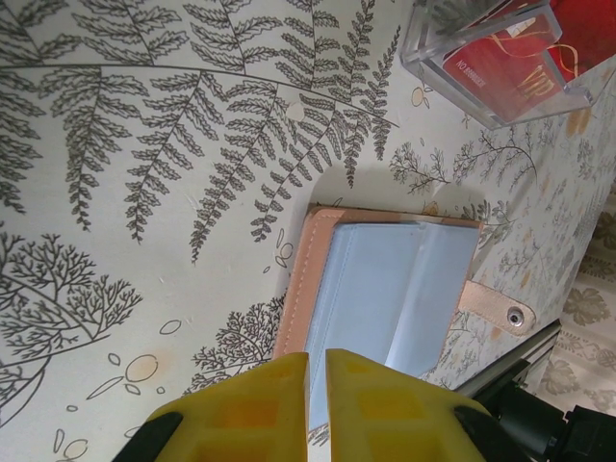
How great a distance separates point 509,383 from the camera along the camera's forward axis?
44.8cm

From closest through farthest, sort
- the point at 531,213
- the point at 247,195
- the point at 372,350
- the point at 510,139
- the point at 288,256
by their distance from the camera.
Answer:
1. the point at 247,195
2. the point at 288,256
3. the point at 372,350
4. the point at 510,139
5. the point at 531,213

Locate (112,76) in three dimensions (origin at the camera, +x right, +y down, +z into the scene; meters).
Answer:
(-0.043, -0.034, 0.080)

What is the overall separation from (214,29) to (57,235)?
6.1 cm

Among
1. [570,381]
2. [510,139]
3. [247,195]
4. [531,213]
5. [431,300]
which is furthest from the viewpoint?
[570,381]

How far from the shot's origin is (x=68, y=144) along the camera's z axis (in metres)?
0.079

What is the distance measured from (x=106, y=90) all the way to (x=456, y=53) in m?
0.123

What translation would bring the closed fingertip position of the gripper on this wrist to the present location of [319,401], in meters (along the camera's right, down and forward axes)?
(0.002, 0.044, 0.078)

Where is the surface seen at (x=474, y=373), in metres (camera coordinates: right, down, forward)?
(0.160, 0.139, 0.364)

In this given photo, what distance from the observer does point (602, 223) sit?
635 mm

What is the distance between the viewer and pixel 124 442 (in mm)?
111

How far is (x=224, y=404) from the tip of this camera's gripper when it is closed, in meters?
0.032

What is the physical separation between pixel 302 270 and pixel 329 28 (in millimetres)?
80

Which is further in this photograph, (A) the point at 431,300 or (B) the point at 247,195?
(A) the point at 431,300

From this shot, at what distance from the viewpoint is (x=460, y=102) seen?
0.178 metres

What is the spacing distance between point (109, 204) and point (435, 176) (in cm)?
15.2

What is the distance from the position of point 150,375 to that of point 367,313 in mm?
92

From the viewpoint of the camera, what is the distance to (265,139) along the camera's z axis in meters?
0.113

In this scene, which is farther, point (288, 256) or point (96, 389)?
point (288, 256)

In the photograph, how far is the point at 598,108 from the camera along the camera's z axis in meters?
0.377

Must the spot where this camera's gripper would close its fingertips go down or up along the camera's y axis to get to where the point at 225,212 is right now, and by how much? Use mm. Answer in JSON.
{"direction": "up", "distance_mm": 40}

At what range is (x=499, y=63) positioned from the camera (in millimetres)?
153

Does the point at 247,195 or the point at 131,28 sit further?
the point at 247,195

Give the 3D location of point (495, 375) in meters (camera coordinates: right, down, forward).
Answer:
(0.203, 0.160, 0.411)

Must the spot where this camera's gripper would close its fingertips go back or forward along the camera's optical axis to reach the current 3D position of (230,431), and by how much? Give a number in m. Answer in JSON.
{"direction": "back", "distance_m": 0.036}

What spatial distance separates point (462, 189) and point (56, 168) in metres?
0.199

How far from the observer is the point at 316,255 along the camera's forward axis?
0.136 meters
